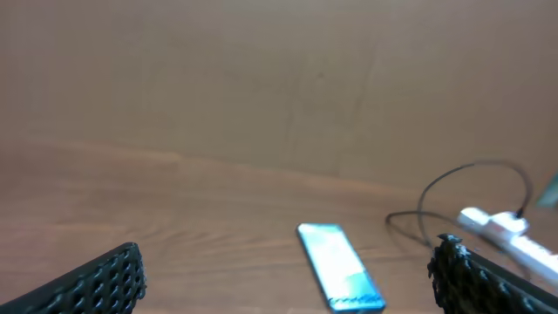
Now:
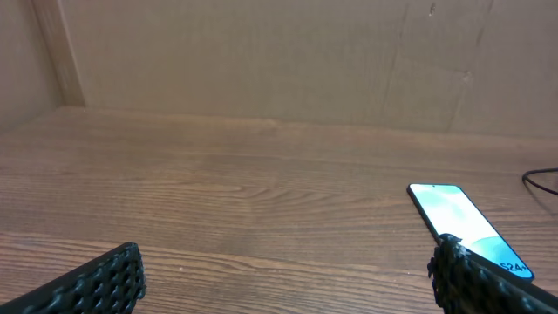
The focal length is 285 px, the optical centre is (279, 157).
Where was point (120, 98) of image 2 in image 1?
out of view
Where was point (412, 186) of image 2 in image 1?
[301, 226]
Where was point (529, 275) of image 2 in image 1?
[381, 305]
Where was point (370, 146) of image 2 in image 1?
[268, 186]
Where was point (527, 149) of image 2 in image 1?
[390, 194]
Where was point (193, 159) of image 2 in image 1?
[74, 193]
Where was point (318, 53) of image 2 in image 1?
[225, 95]
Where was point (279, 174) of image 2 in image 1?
[174, 212]
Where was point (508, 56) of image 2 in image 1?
[378, 118]
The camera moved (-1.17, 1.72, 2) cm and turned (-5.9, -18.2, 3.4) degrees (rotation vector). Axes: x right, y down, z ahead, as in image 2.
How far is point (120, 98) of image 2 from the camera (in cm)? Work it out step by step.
In image 1: out of view, so can't triangulate
Estimated depth: about 63.0 cm
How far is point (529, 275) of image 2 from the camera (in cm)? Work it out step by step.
In image 1: (381, 305)
Lens distortion: small
With the camera's turn undone = (381, 305) rotated by (5.9, 18.2, -3.4) degrees = (501, 283)
Parallax in x = 501 - 529 = -28 px
Pixels from centre = 501 - 279 = 222 px
Depth = (focal length * move right - pixels from centre * move ahead) / parallax = (285 * (-1.17) - 222 * 2) / (-28) = (-333.45 - 444) / (-28) = -777.45 / (-28) = 27.8 cm
